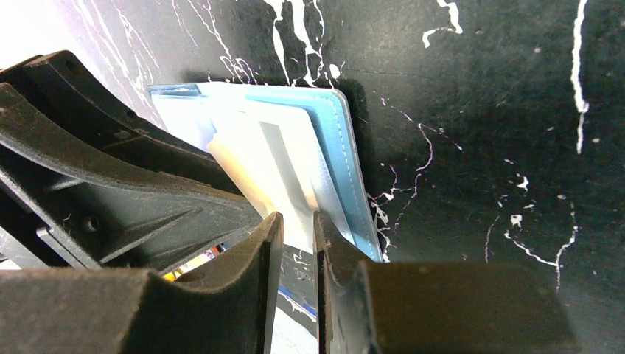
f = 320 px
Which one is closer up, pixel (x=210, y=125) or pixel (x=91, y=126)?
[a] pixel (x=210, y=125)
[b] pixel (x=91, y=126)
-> [b] pixel (x=91, y=126)
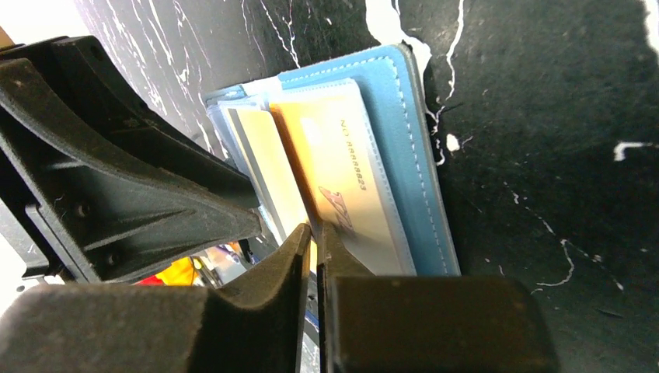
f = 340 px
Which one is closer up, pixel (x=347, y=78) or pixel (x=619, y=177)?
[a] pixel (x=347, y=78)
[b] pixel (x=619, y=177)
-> [b] pixel (x=619, y=177)
